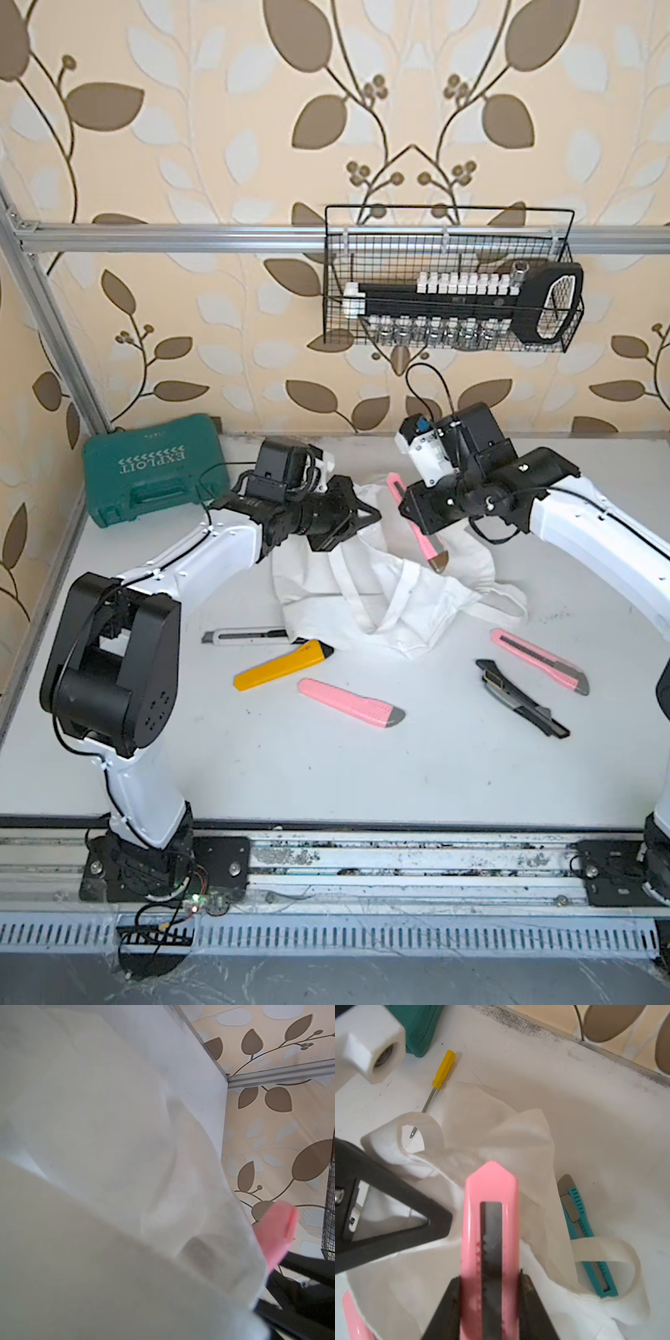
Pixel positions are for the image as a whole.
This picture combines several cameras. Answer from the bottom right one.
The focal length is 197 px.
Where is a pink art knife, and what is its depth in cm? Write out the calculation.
Location: (491, 1193)
Edge pixels: (461, 1258), (518, 1259)
Apparent size = √((518 − 461)² + (1259 − 1258)²) = 57 px
Real size ≈ 2.5 cm
Depth = focal length × real size / apparent size = 197 × 2.5 / 57 = 8.6 cm
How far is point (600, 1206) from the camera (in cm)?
27.7
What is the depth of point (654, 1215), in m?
0.266
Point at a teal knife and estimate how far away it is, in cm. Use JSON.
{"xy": [577, 1215], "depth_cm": 27.1}
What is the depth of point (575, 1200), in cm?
27.7
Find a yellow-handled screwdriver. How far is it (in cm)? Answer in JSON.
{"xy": [442, 1070], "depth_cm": 35.3}
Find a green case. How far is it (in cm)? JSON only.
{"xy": [419, 1026], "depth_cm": 34.7}
